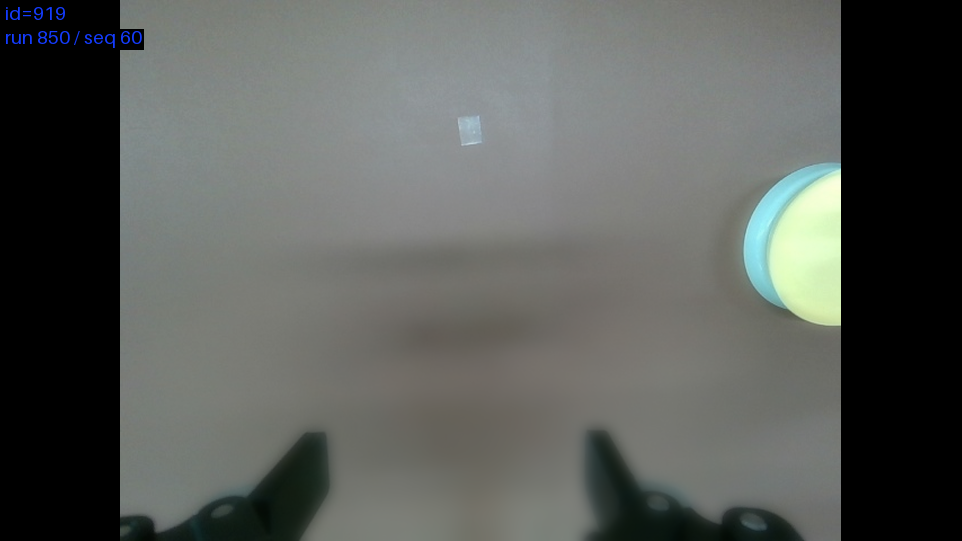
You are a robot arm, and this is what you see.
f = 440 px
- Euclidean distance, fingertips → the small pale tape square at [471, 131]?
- 15.5 inches
